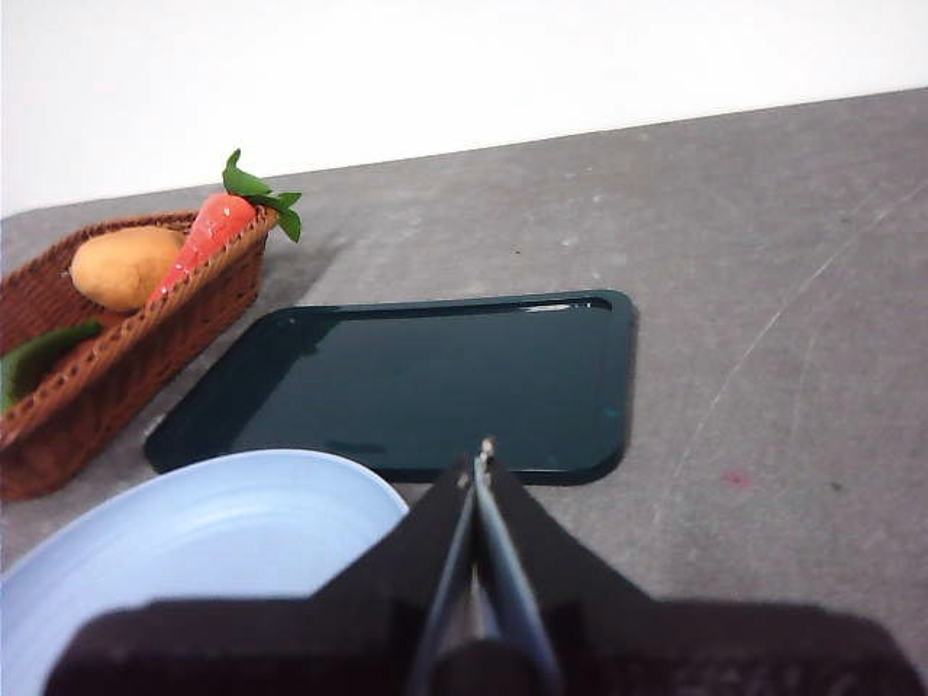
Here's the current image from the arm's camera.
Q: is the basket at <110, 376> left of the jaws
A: yep
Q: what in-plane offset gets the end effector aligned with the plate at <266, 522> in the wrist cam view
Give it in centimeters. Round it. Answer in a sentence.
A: Move the gripper 10 cm to the left and 12 cm down.
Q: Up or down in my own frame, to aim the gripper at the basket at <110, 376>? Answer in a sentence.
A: For pointing at the basket at <110, 376>, the required vertical shift in the gripper frame is down.
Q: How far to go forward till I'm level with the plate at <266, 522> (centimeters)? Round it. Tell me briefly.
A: Estimated 14 cm.
